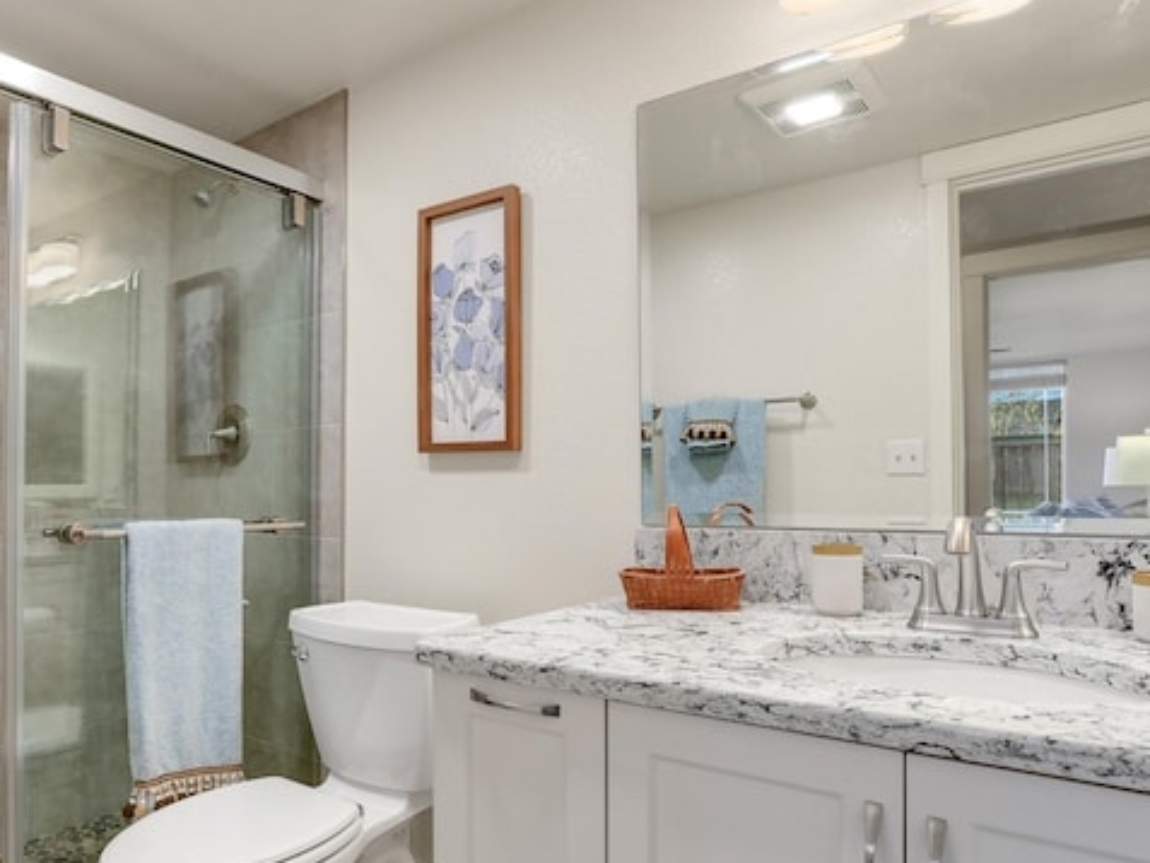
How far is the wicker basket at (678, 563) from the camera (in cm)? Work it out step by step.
Edge pixels: (619, 574), (744, 574)
Real size ≈ 22.1 cm
Size in pixels = 744 - 619 = 125 px
Focal length ≈ 770 px
Distance = focal length * real size / size in pixels = 770 * 22.1 / 125 = 136.1 cm
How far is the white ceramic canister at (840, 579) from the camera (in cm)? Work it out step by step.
Edge pixels: (837, 541), (837, 616)
Real size ≈ 12.5 cm
Size in pixels = 616 - 541 = 75 px
Distance = focal length * real size / size in pixels = 770 * 12.5 / 75 = 128.3 cm
